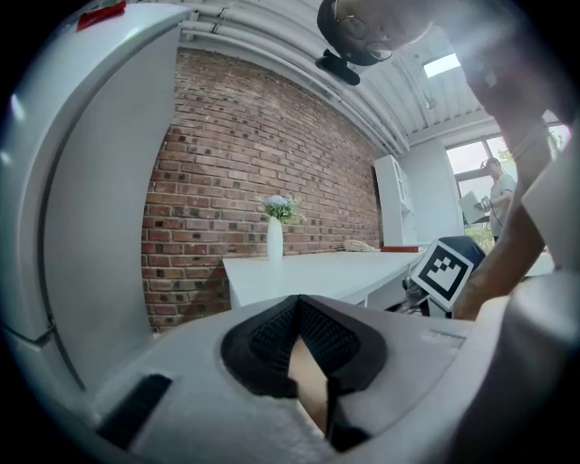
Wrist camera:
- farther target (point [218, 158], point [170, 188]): point [218, 158]
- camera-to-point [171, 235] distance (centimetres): 52.7
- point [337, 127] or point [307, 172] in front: point [307, 172]
